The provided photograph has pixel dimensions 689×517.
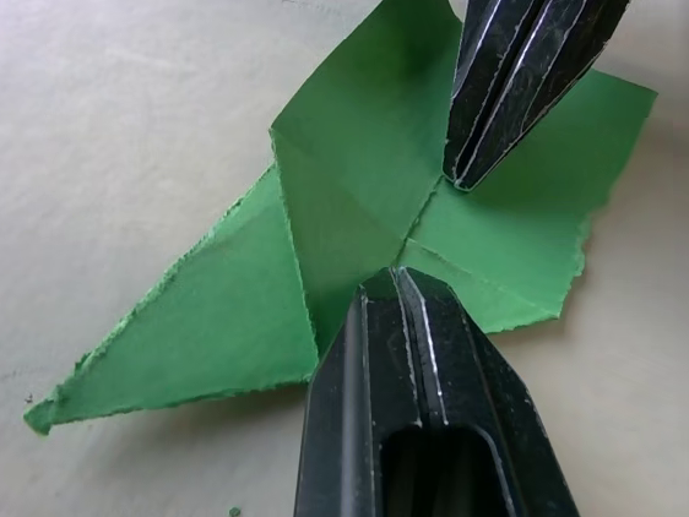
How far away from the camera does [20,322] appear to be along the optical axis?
0.097 metres

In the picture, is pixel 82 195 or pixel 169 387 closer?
pixel 169 387

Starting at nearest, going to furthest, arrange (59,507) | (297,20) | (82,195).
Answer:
(59,507), (82,195), (297,20)

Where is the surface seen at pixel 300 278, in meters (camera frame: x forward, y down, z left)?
(0.098, 0.004, 0.009)

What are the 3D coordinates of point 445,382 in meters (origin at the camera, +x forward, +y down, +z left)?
(0.061, 0.016, -0.013)

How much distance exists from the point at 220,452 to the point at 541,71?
9.9 centimetres

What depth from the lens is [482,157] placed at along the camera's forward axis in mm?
110

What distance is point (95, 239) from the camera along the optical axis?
0.106 metres

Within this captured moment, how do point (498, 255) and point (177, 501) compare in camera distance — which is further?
point (498, 255)

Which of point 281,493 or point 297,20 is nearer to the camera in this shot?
point 281,493

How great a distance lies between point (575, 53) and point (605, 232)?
0.143 feet

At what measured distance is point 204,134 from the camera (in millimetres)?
121

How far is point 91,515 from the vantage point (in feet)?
0.270

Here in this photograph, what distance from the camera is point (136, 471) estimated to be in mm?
85

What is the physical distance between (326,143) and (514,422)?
0.079 metres

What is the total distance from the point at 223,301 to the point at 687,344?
0.102 metres

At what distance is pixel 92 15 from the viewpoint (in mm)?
138

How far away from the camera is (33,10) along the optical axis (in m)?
0.137

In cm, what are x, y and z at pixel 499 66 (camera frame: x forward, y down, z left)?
(10.7, -4.3, -3.5)

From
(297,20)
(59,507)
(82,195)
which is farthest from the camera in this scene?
(297,20)

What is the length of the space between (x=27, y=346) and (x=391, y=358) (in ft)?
0.243

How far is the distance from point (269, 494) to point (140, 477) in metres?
0.023

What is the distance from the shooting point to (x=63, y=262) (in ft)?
0.338
